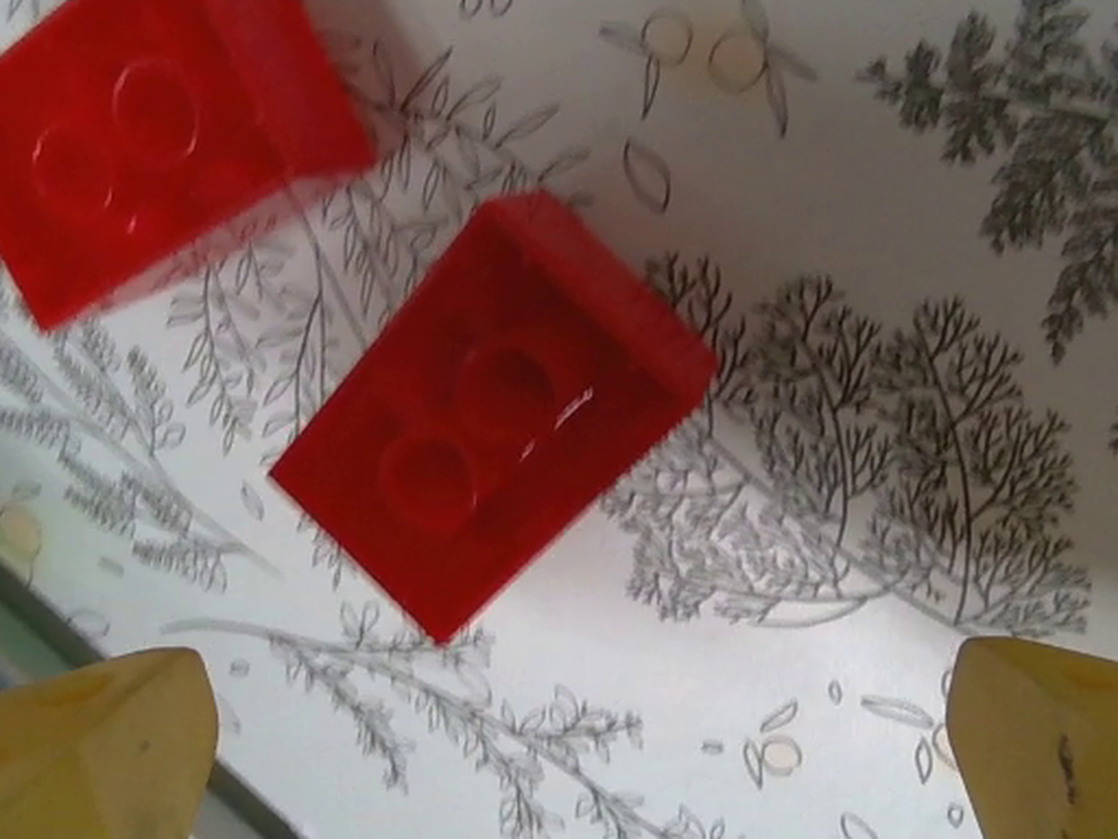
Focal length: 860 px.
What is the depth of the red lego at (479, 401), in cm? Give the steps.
True span ≈ 3.1 cm
Edge pixels: (395, 317), (584, 507)
Span in the image = √((584 − 395)² + (507 − 317)²) = 268 px
Distance = focal length × true span / span in the image = 860 × 3.1 / 268 = 9.9 cm
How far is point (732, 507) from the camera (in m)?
0.117
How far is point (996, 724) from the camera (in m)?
0.084
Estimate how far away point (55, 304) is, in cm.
11.1
